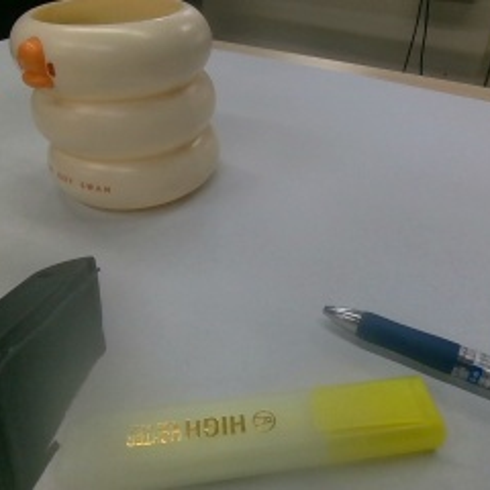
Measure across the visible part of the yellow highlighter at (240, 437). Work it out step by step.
Physical size ≈ 12.4 cm
Opposite edges: (58, 463), (437, 410)
Size in pixels = √((437 - 58)² + (463 - 410)²) = 383 px
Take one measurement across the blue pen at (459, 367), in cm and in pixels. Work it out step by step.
Physical size ≈ 1.5 cm
Opposite edges: (453, 382), (469, 347)
Size in pixels = √((469 - 453)² + (382 - 347)²) = 38 px
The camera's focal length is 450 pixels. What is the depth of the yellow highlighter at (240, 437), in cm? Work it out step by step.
Depth = focal length × physical size / size in pixels = 450 × 12.4 / 383 = 14.6 cm
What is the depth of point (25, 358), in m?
0.063
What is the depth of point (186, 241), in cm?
23.4
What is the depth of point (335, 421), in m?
0.140
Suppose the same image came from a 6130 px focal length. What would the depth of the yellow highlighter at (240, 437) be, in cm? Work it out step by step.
Depth = focal length × physical size / size in pixels = 6130 × 12.4 / 383 = 198.5 cm
